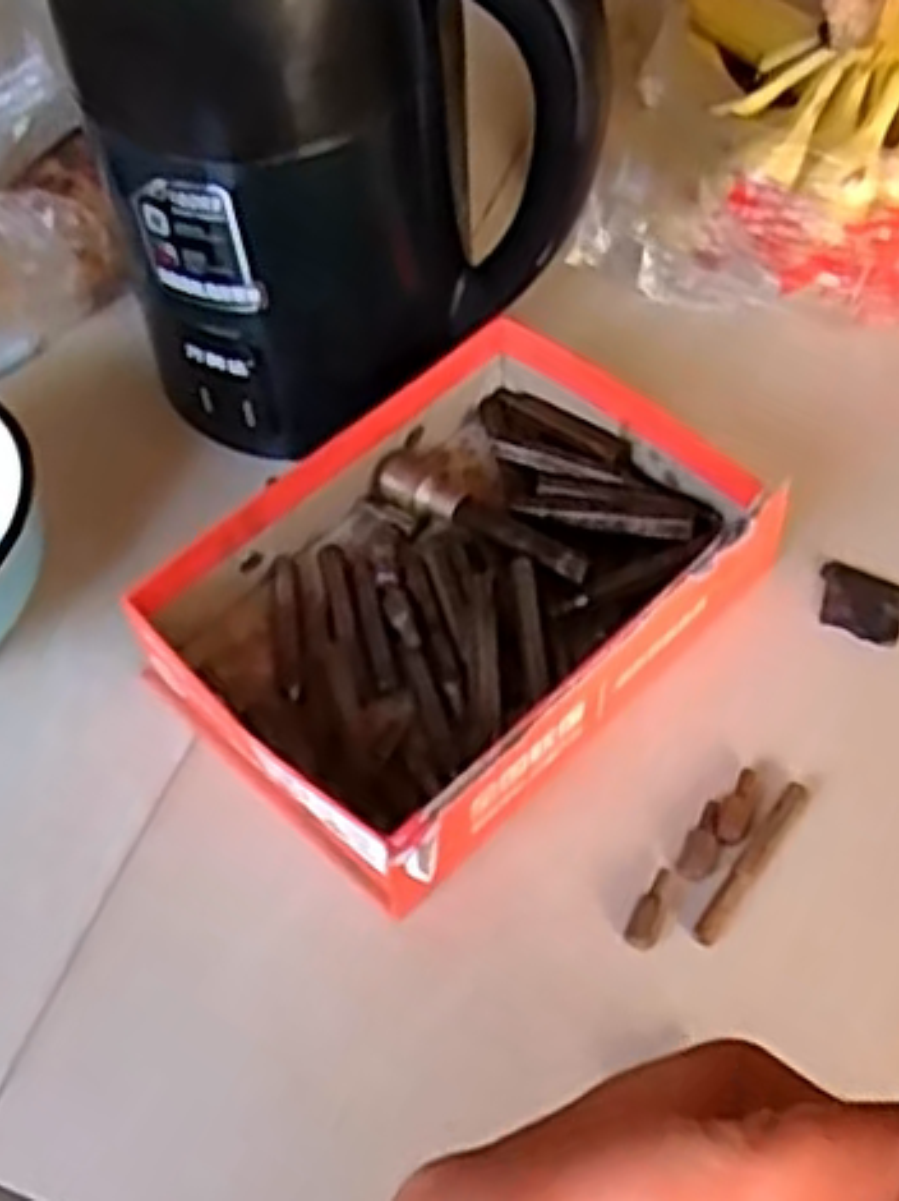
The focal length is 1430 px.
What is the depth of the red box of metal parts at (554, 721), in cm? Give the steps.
Edges: (247, 782), (651, 398)
Actual span ≈ 21.6 cm
Span in the image = √((651 - 247)² + (782 - 398)²) = 557 px
Depth = focal length × actual span / span in the image = 1430 × 21.6 / 557 = 55.5 cm
